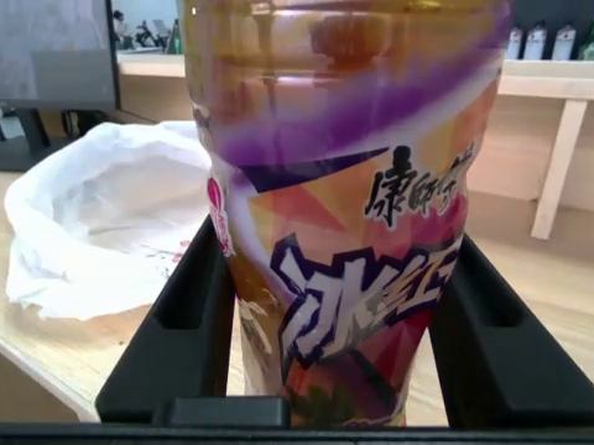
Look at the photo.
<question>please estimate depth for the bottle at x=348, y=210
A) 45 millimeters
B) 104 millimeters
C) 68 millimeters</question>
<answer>C</answer>
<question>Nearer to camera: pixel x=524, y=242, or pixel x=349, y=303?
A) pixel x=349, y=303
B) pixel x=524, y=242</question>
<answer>A</answer>
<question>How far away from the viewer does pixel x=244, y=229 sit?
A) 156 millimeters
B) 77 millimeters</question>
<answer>B</answer>
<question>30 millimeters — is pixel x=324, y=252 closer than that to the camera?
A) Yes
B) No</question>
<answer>B</answer>
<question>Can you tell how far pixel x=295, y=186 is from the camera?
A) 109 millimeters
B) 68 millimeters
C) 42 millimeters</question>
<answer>B</answer>
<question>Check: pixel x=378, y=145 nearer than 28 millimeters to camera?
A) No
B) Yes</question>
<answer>A</answer>
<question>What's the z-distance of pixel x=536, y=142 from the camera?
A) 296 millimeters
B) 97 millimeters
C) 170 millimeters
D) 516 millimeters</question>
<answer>D</answer>
